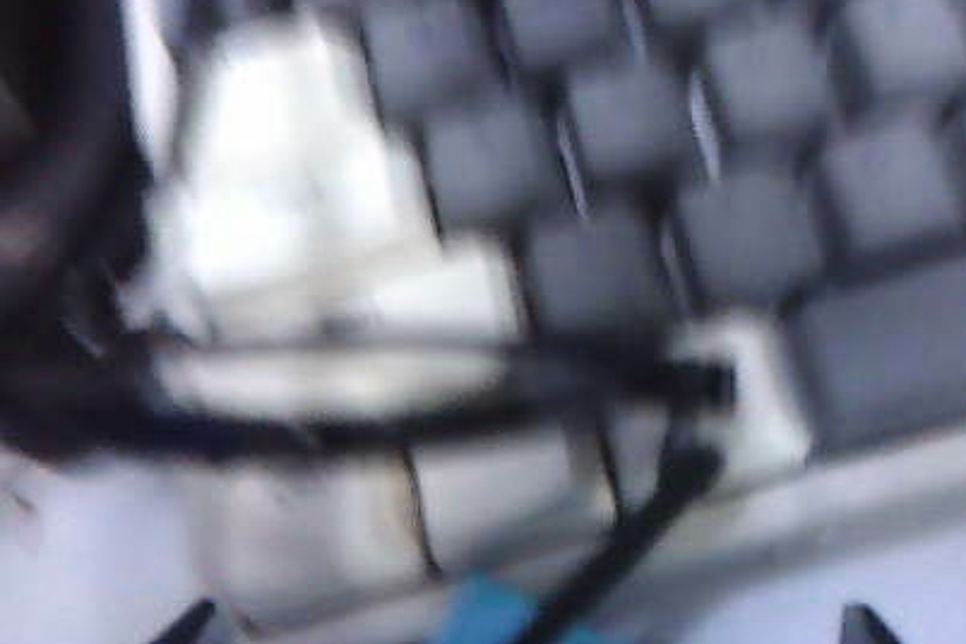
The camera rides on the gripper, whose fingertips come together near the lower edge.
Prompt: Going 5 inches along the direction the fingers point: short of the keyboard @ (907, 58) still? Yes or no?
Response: no

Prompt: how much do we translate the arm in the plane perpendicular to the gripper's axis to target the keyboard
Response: right by 1.7 inches / up by 1.0 inches

